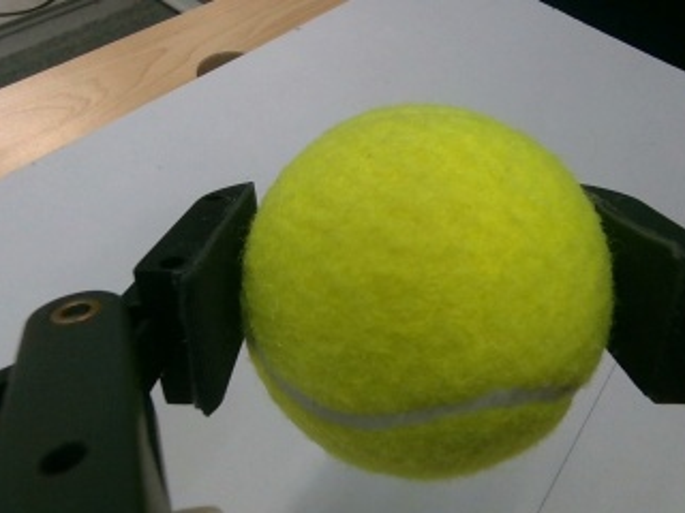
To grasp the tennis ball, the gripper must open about 6.7 centimeters.
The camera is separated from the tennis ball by 7.0 centimeters.
